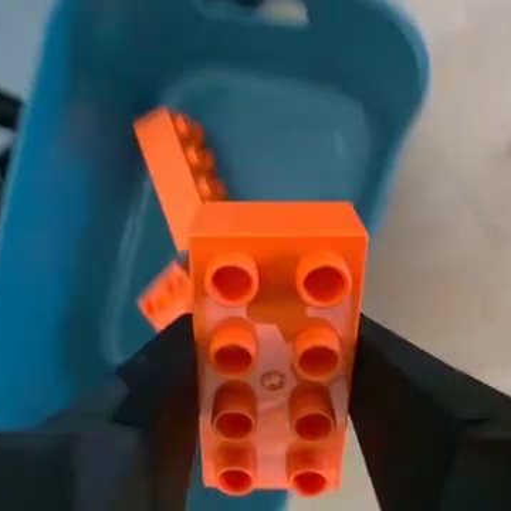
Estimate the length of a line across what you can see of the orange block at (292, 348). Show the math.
Actual span ≈ 3.0 cm
Edge pixels: (197, 347), (353, 350)
Span in the image = √((353 - 197)² + (350 - 347)²) = 156 px
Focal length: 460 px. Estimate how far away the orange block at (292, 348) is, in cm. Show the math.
Distance = focal length · actual span / span in the image = 460 · 3.0 / 156 = 8.8 cm
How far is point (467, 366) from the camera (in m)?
0.202
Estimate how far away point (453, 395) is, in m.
0.066
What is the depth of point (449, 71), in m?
0.199
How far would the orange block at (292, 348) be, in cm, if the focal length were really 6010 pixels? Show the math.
Distance = focal length · actual span / span in the image = 6010 · 3.0 / 156 = 115.6 cm
